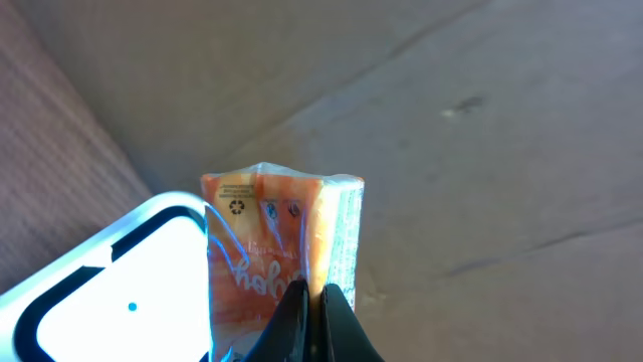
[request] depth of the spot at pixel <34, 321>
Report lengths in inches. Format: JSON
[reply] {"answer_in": 4.5}
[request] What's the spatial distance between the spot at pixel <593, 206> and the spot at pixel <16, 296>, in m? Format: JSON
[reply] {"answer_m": 0.267}
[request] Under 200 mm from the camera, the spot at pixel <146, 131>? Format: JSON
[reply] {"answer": false}
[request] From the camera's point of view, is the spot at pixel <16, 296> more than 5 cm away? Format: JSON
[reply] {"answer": true}
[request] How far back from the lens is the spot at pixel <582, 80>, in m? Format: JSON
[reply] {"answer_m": 0.160}
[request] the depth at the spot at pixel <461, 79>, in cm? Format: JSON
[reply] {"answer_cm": 17.6}
